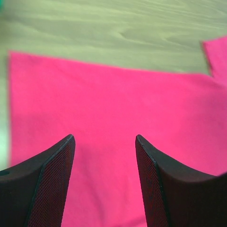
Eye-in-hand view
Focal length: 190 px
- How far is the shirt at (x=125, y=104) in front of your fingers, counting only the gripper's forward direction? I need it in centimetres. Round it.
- ~13 cm
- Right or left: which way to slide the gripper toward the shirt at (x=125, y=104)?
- Right
